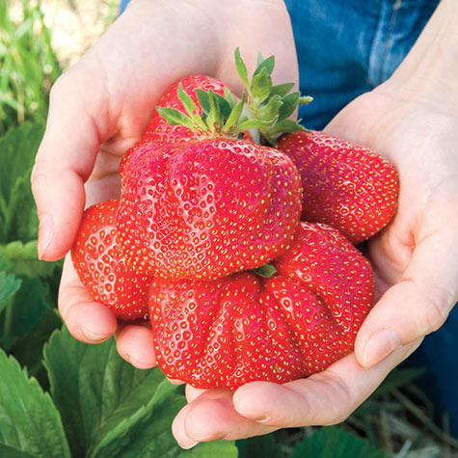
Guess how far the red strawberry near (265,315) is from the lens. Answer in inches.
~14.8 inches
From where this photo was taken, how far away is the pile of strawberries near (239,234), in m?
~0.370 metres
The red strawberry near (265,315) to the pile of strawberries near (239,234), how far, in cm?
~3.2 centimetres
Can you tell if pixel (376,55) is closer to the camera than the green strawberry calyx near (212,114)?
no
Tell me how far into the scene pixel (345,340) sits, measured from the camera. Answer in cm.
~38.2 centimetres
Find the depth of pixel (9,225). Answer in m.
~0.517 metres
